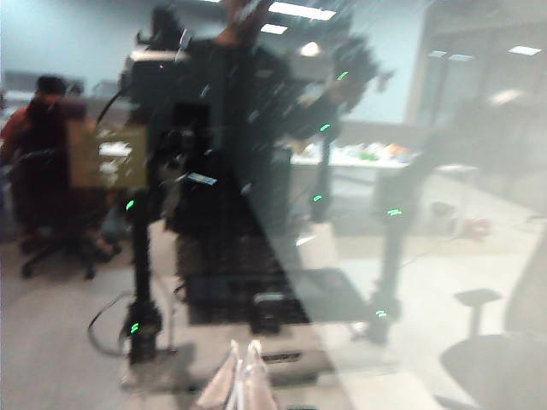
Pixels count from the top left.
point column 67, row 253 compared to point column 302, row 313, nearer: Point column 302, row 313
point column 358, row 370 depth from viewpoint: 99 centimeters
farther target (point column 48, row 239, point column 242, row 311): Point column 48, row 239
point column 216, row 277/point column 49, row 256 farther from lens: Point column 49, row 256
